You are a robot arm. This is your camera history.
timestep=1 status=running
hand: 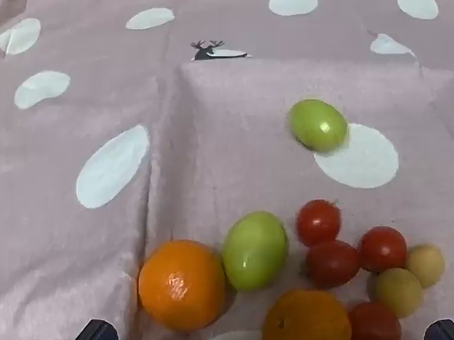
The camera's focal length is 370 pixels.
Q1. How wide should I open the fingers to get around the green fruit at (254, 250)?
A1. approximately 1.5 inches

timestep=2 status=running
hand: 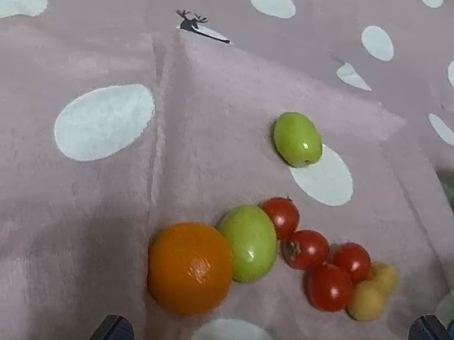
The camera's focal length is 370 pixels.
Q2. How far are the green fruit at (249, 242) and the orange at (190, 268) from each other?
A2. approximately 1.7 inches

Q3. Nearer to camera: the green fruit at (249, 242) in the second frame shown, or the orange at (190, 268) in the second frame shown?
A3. the orange

